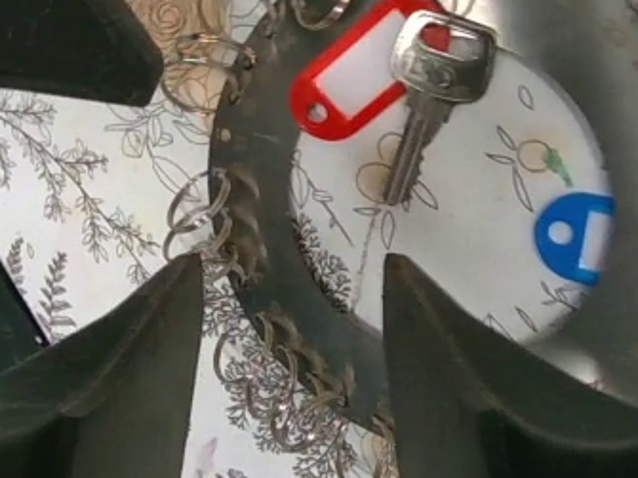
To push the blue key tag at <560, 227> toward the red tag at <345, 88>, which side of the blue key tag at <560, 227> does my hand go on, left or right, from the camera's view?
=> Right.
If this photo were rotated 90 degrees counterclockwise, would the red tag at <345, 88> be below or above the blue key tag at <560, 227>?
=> Below.
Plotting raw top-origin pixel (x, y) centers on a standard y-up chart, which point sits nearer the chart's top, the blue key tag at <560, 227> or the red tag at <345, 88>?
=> The blue key tag.
